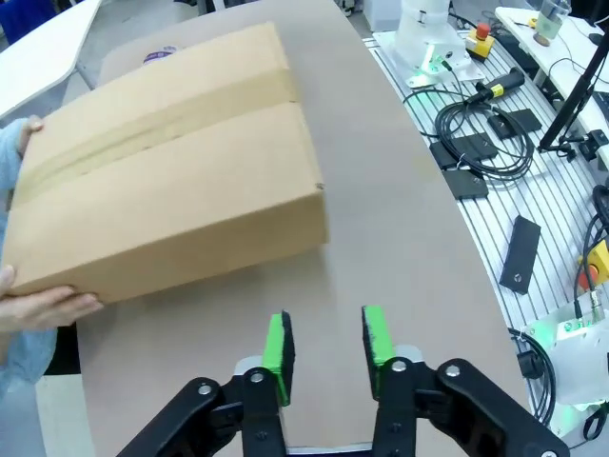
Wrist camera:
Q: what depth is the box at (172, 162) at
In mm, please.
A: 305 mm, roughly.
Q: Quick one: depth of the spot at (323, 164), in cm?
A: It's roughly 51.2 cm from the lens.
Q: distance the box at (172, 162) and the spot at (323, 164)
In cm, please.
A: Best guess: 26.0 cm.
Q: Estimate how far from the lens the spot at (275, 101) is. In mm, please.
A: 323 mm from the camera.
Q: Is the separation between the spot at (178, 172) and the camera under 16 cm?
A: No
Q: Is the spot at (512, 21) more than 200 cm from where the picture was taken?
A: No
